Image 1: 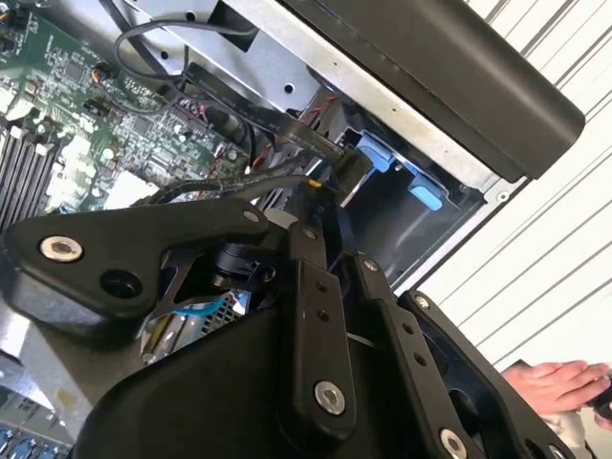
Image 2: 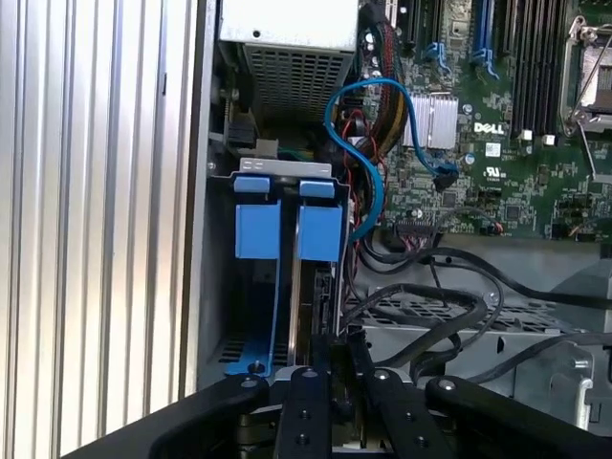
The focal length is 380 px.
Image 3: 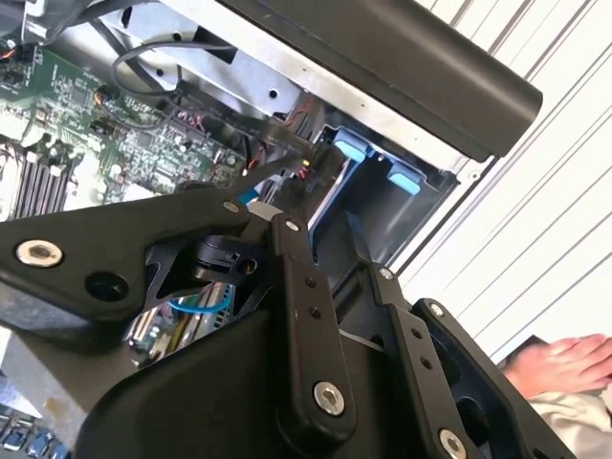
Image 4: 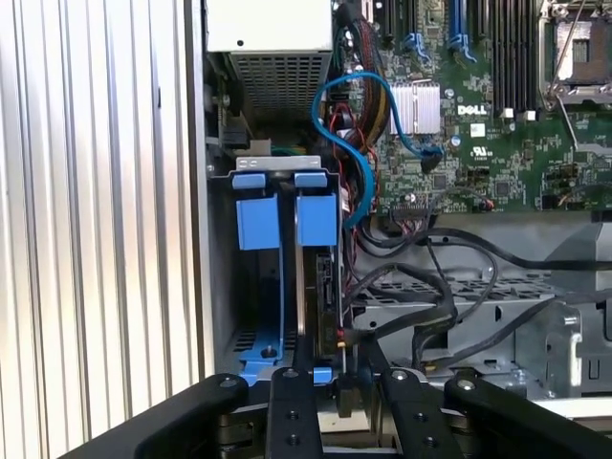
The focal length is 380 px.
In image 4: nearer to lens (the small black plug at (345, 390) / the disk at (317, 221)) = small black plug
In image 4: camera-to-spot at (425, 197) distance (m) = 0.338
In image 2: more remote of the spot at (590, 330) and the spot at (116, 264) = spot at (116, 264)
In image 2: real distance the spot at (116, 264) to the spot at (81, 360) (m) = 0.089
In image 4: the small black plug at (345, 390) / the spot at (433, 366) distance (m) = 0.105
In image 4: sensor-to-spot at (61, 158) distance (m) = 0.335
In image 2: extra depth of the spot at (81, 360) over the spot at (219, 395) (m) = 0.228
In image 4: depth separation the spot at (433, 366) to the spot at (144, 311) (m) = 0.095
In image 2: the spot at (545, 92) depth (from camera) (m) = 0.322
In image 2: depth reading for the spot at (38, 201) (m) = 0.319
